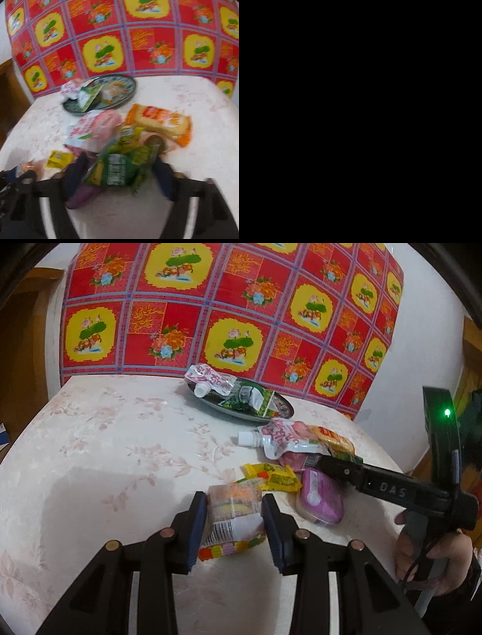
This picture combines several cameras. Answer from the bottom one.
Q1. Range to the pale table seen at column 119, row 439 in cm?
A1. 15.2 cm

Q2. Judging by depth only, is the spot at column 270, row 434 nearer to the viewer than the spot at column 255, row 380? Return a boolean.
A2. true

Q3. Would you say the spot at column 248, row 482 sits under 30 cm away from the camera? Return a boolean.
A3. true

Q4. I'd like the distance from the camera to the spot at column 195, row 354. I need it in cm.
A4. 33.4 cm

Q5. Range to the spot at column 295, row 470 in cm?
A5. 18.7 cm

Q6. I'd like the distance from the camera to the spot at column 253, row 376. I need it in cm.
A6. 40.2 cm

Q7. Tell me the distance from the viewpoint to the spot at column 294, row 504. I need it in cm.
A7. 15.4 cm

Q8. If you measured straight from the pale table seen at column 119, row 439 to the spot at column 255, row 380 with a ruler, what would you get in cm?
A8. 32.6 cm

